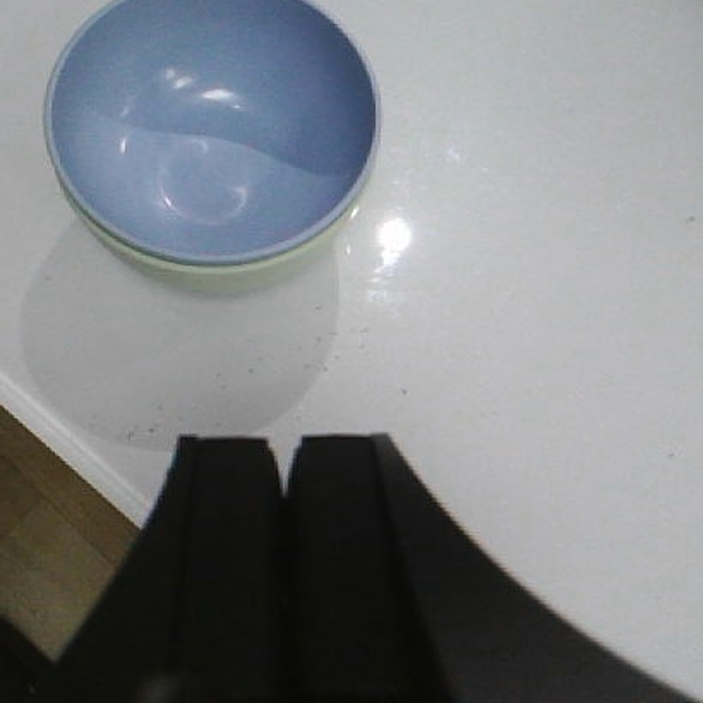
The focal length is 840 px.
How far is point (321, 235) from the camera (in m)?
0.328
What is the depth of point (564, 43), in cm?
46.4
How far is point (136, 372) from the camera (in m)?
0.363
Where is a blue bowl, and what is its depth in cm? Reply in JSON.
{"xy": [211, 103], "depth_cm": 40.1}
